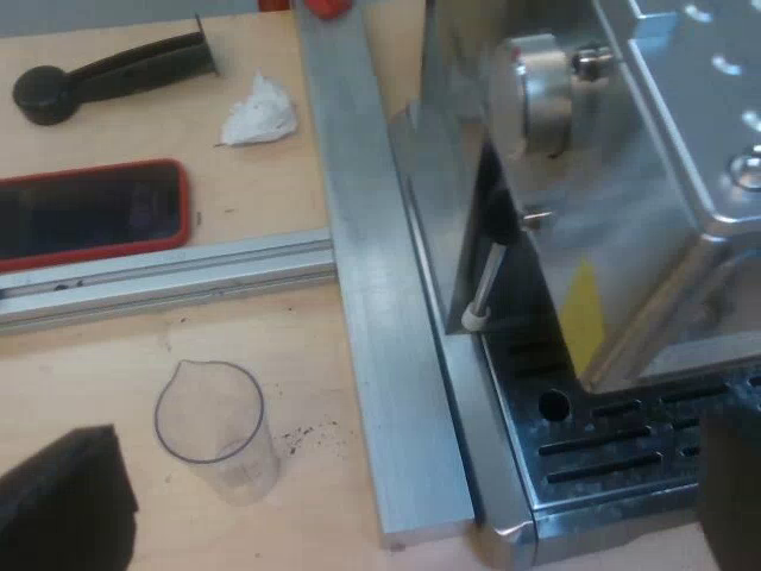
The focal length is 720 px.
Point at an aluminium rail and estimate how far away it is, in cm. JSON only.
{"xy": [376, 309], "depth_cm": 44.8}
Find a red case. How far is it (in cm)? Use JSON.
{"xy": [89, 213], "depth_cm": 52.3}
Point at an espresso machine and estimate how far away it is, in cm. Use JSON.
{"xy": [620, 226], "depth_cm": 19.0}
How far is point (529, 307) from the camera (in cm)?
43.1
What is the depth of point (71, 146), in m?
0.57
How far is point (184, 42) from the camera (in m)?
0.60
